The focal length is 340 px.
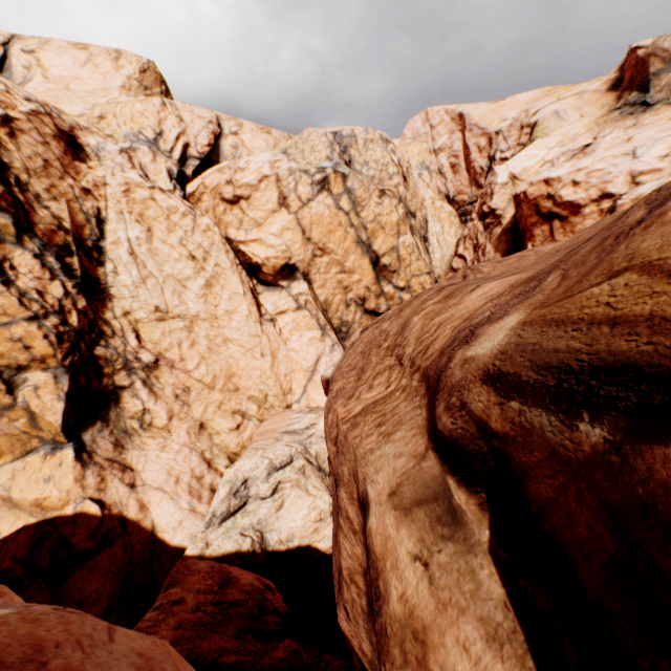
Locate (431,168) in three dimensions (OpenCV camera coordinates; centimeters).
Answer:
(1242, -2165, 4344)

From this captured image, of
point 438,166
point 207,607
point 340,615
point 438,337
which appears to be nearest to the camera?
point 438,337

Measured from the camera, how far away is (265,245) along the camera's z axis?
25.4m

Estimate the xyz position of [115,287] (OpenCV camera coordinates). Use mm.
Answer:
(-11999, -2606, 18328)

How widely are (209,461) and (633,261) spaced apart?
1916cm

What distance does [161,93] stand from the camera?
159 feet

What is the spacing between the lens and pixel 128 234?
19516mm

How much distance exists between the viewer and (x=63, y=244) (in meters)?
16.1

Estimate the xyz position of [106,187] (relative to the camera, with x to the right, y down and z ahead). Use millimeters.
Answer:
(-13219, -8560, 19359)

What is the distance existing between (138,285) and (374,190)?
782 inches

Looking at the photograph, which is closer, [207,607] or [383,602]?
[383,602]

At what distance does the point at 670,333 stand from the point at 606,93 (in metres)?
40.6

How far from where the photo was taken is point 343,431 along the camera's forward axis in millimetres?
6562

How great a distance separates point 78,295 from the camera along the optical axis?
15914 millimetres

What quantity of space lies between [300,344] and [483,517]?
2144 cm

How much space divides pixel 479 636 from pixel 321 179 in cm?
2827

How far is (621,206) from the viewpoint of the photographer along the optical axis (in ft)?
63.1

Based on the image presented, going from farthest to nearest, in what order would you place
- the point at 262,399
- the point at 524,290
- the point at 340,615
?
1. the point at 262,399
2. the point at 340,615
3. the point at 524,290

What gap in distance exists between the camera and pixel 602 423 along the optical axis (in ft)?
7.49

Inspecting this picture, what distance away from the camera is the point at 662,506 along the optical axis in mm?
1638

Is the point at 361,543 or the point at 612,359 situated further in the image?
the point at 361,543

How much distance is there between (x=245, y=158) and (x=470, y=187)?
26034 mm
